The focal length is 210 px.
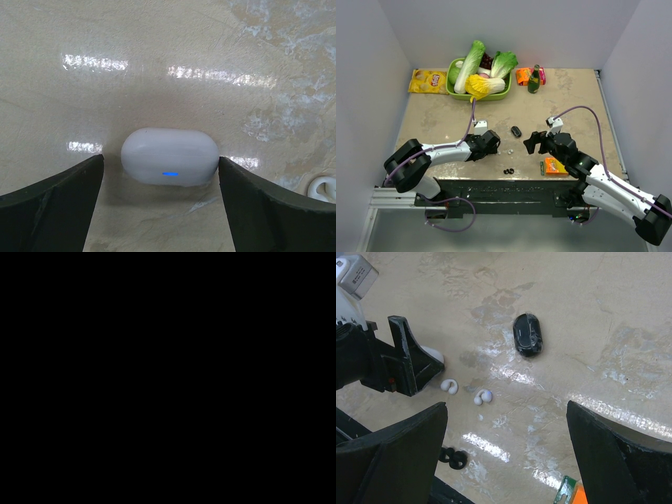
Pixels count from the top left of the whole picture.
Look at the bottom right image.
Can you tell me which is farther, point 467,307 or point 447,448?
point 467,307

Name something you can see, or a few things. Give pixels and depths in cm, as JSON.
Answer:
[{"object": "black charging case", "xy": [528, 334], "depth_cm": 28.5}, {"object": "black earbuds", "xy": [454, 457], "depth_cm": 29.4}, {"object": "white earbuds", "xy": [449, 386], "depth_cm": 33.1}]

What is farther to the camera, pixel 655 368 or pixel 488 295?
pixel 488 295

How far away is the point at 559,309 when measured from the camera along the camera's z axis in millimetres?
305

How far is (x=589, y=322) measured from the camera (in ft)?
0.94

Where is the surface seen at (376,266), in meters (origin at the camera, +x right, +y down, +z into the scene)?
(-0.317, -0.276, 0.490)

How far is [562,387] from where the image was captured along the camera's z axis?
27.6cm

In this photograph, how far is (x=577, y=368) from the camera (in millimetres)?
276

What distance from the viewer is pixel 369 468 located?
0.215ft

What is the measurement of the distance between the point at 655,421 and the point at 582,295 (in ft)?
0.63

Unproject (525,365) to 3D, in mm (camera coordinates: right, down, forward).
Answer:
(25, -23, 302)

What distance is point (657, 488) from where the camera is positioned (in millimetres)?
61

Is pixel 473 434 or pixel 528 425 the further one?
pixel 473 434

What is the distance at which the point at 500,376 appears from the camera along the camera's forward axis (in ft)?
1.02

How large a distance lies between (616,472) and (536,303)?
287 millimetres

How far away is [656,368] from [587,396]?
87 millimetres

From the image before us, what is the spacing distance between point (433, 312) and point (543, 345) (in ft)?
0.74

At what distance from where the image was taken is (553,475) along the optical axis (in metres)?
0.26
